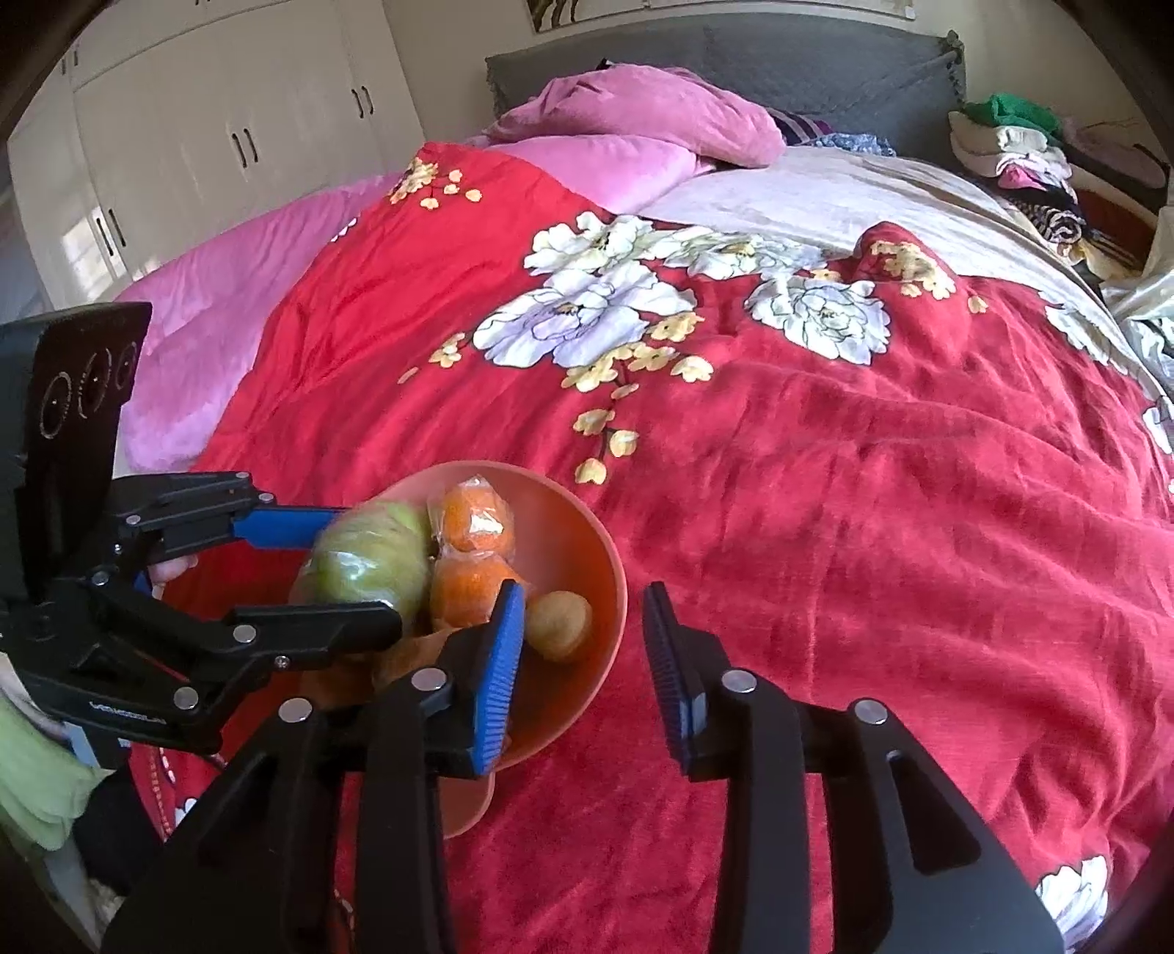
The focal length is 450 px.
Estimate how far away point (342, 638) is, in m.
0.114
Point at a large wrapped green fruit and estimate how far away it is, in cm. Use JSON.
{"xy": [370, 557], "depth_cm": 13.7}
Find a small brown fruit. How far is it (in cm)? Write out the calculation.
Pixel: (559, 624)
Edges: (554, 662), (563, 591)
Size in the image = √((563 - 554)² + (662 - 591)²) = 72 px
Actual size ≈ 2.4 cm
Distance from the camera = focal length · actual size / size in the image = 450 · 2.4 / 72 = 15.0 cm
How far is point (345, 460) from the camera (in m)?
0.250
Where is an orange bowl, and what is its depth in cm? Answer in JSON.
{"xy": [599, 543], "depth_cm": 16.0}
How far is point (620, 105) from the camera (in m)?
0.601
